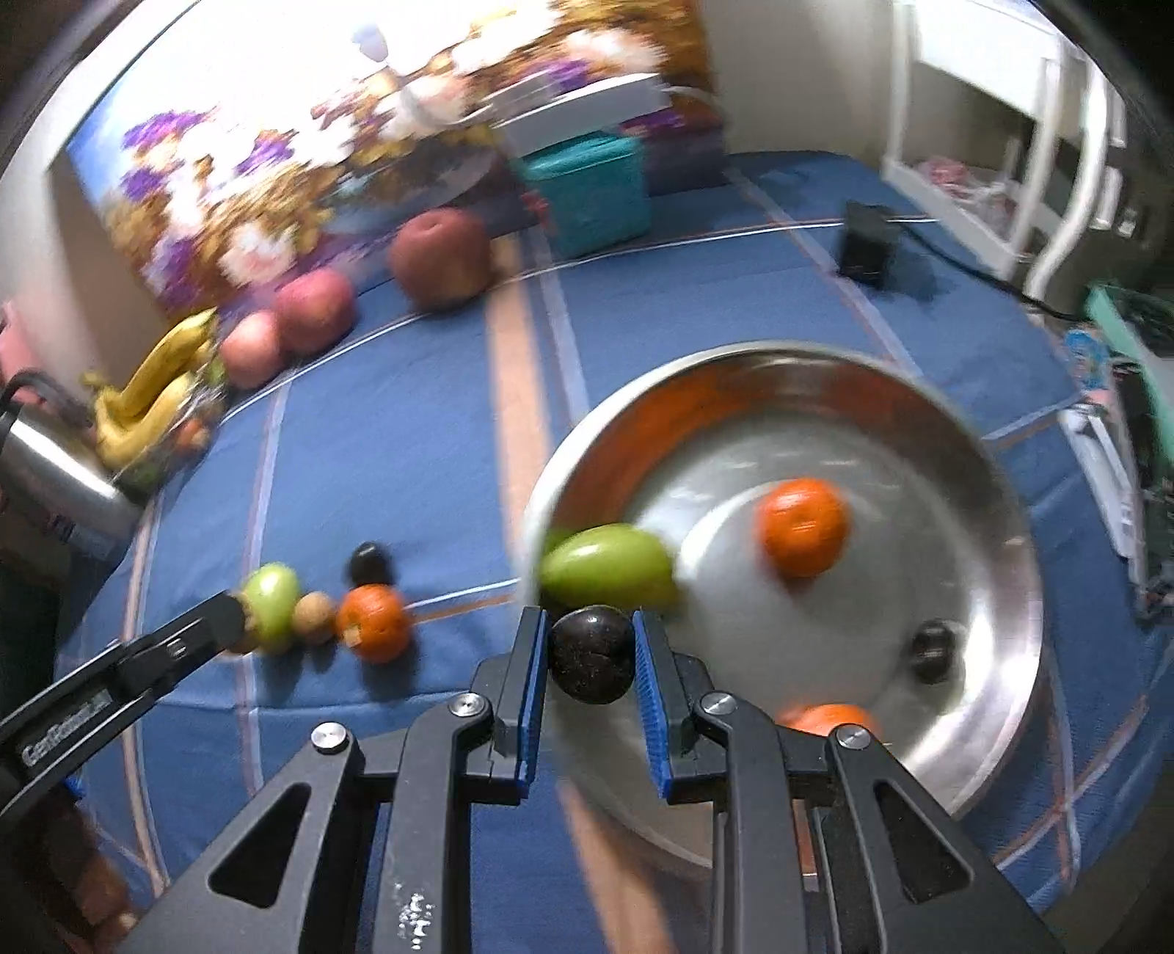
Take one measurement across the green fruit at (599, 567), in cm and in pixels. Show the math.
Actual size: about 4.8 cm
Edge pixels: (540, 572), (671, 563)
Size in the image = sqrt((671 - 540)^2 + (572 - 563)^2) = 131 px
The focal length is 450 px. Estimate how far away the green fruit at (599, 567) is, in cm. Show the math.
Depth = focal length * actual size / size in the image = 450 * 4.8 / 131 = 16.5 cm
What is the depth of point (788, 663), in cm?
16.5
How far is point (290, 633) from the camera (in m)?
0.198
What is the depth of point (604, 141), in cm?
23.3
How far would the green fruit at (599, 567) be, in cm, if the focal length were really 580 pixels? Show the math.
Depth = focal length * actual size / size in the image = 580 * 4.8 / 131 = 21.3 cm
